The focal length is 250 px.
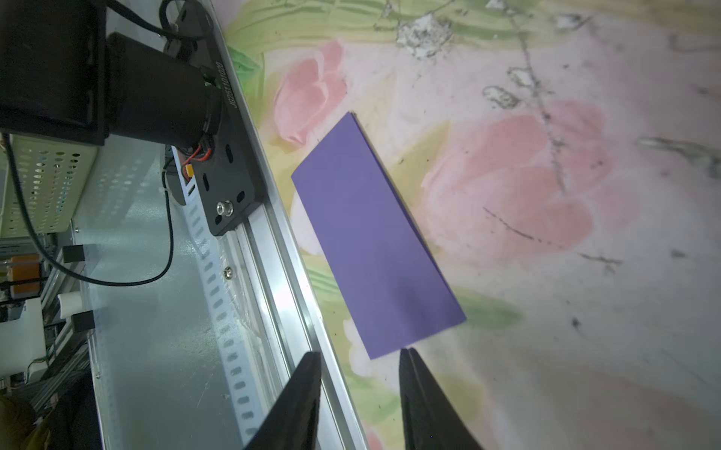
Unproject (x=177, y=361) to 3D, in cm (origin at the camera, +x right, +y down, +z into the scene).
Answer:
(-19.3, 14.2, 27.1)

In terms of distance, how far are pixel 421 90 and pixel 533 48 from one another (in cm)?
4.6

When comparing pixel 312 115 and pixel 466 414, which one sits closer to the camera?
pixel 466 414

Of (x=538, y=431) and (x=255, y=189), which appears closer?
(x=538, y=431)

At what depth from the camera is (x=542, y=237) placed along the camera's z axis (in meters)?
0.100

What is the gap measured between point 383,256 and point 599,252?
0.287ft

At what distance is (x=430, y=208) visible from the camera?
0.408 feet

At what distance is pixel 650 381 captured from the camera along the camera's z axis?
8.6 cm

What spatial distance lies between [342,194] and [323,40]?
9.2cm

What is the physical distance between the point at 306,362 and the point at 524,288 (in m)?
0.090

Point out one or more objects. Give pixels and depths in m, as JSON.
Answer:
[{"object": "aluminium rail", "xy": [280, 272], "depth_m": 0.185}, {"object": "paper", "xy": [374, 242], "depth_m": 0.141}]

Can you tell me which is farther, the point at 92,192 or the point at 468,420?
the point at 92,192

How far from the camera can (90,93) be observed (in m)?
0.159

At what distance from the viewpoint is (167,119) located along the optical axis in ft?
0.625

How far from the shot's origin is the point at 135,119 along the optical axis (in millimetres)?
180

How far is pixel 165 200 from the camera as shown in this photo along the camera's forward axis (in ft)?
0.925

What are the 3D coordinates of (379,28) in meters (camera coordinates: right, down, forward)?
(0.012, -0.097, 0.137)

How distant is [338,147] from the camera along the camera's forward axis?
15.2cm
